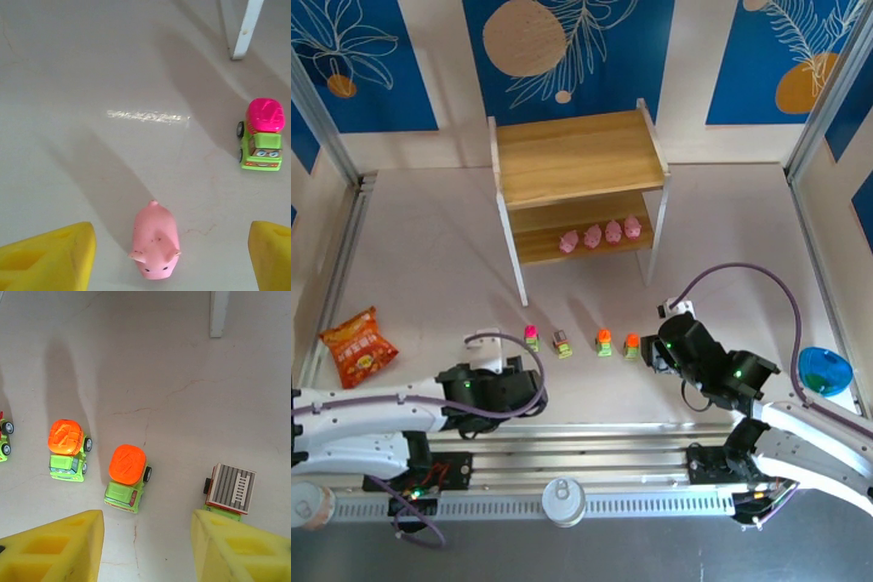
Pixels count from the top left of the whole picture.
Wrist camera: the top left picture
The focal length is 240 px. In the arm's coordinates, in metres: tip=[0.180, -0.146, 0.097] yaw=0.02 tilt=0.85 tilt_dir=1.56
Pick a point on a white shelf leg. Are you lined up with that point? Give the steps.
White shelf leg: pixel (243, 31)
Where the gripper would land if it went straight down: (169, 238)
Gap right in the picture ≈ 0.063 m
Gap up in the picture ≈ 0.160 m
Picture right, in the arm's axes = (cos(yaw), sin(yaw)) = (cos(0.02), sin(0.02)) = (1.000, 0.020)
Picture up, in the arm's axes = (-sin(yaw), cos(yaw)) = (-0.020, 1.000)
Move = gap right × picture right + gap up × picture up = 0.063 × (1.000, 0.020) + 0.160 × (-0.020, 1.000) = (0.060, 0.161) m
Goal = tip + move = (0.180, -0.146) + (0.060, 0.161) = (0.240, 0.015) m
Distance to move = √(0.060² + 0.161²) = 0.172 m
Lined up (within 0.02 m)? 0.172 ≥ 0.02, so no
